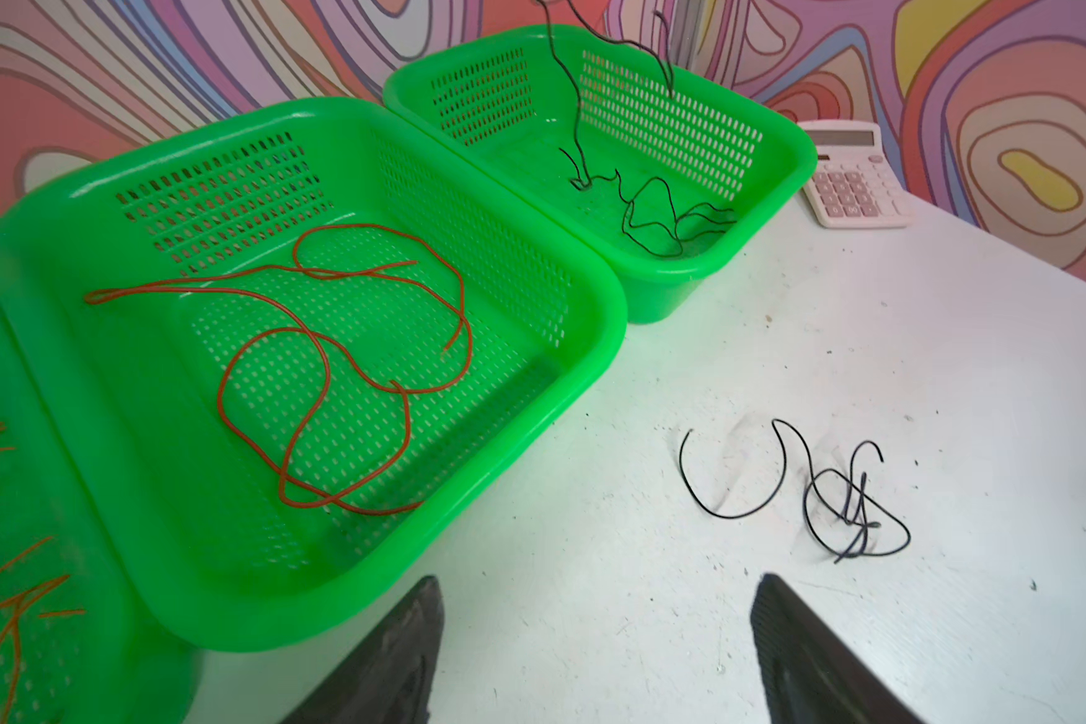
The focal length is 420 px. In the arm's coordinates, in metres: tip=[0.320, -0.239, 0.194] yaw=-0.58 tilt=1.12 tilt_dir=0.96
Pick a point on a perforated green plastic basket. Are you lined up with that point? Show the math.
Perforated green plastic basket: at (250, 571)
Spot straight below the gripper: (575, 668)
Error right in the picture: about -0.154 m
Error up in the picture: about 0.032 m
Picture right, in the arm's axes = (cos(yaw), sin(yaw)) = (cos(-0.58), sin(-0.58)) = (0.836, -0.548)
Picture up, in the arm's axes = (-sin(yaw), cos(yaw)) = (0.548, 0.836)
Move = error right * picture right + error up * picture up = -0.154 * (0.836, -0.548) + 0.032 * (0.548, 0.836) = (-0.111, 0.111) m
Goal = tip + move = (0.320, -0.239) + (-0.111, 0.111) = (0.209, -0.128) m
Distance to move = sqrt((-0.111)^2 + 0.111^2) = 0.157 m
Lined up (within 0.02 m)? 0.157 >= 0.02, so no
